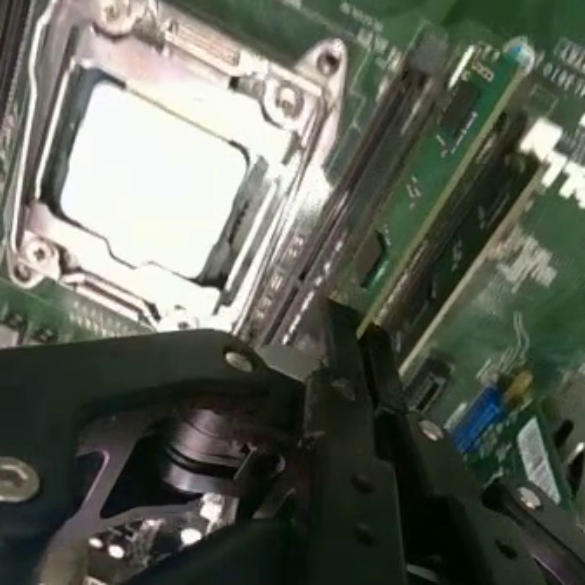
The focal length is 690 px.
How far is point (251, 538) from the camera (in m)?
0.087
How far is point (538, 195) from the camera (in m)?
0.177
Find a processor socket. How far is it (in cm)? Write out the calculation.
Position in the image: (176, 141)
Endpoints: (120, 312), (203, 23)
Apparent size = √((203 - 120)² + (312 - 23)²) = 301 px
Real size ≈ 8.3 cm
Depth = focal length · real size / apparent size = 690 · 8.3 / 301 = 19.0 cm
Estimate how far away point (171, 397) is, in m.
0.104
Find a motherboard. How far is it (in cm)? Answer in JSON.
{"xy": [573, 178], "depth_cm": 17.3}
